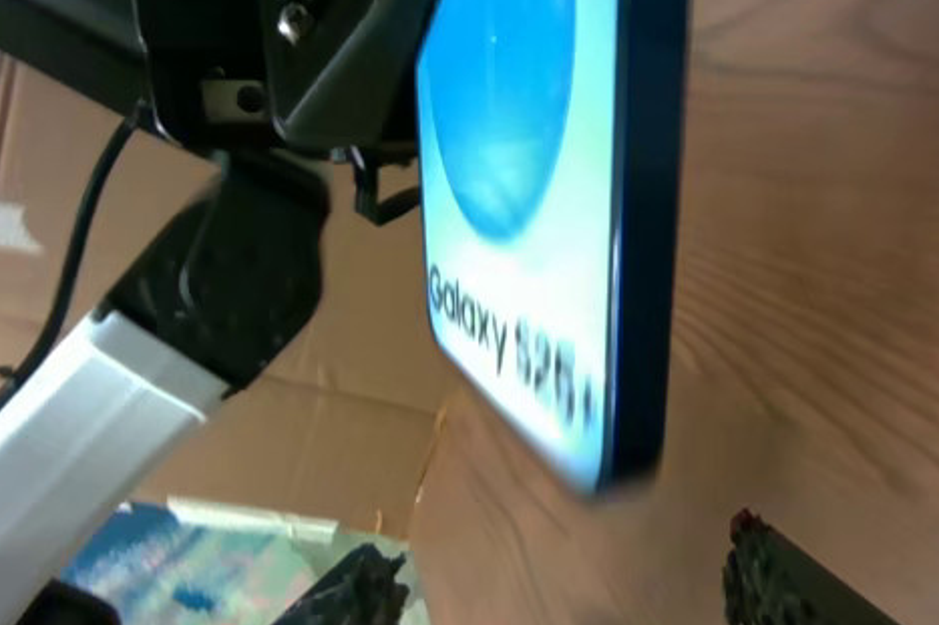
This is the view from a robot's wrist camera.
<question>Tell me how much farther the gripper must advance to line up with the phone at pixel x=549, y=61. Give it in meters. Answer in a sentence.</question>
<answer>In the gripper's forward direction, the gap from the tips to the phone at pixel x=549, y=61 measures 0.016 meters.</answer>
